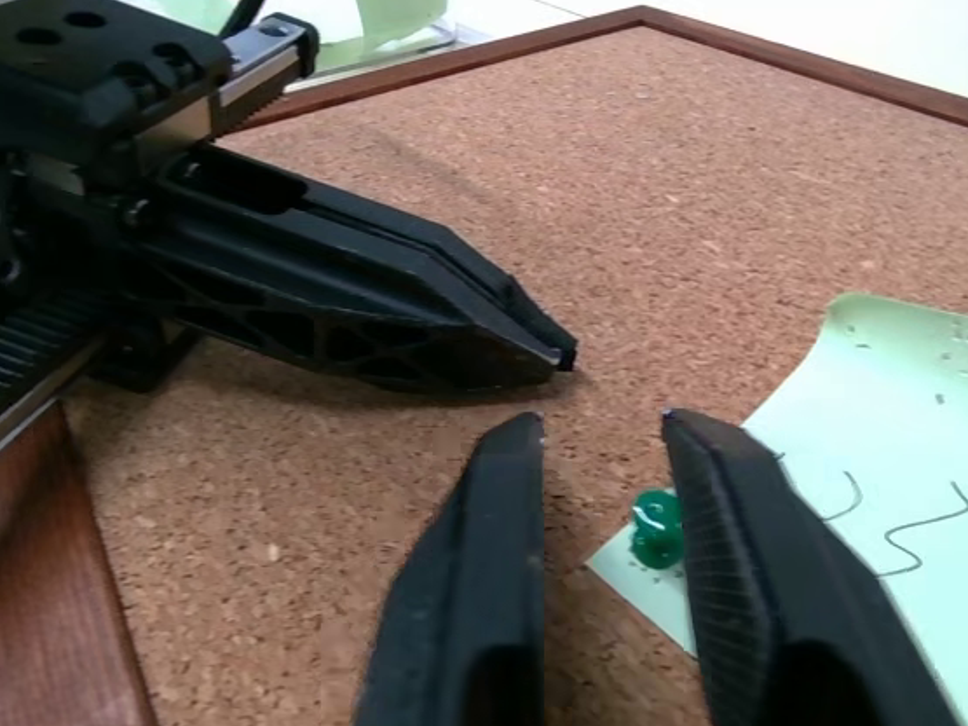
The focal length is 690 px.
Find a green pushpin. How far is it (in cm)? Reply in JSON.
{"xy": [656, 527], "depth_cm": 9.6}
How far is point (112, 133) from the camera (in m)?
0.097
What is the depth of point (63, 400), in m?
0.131
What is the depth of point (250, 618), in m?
0.096
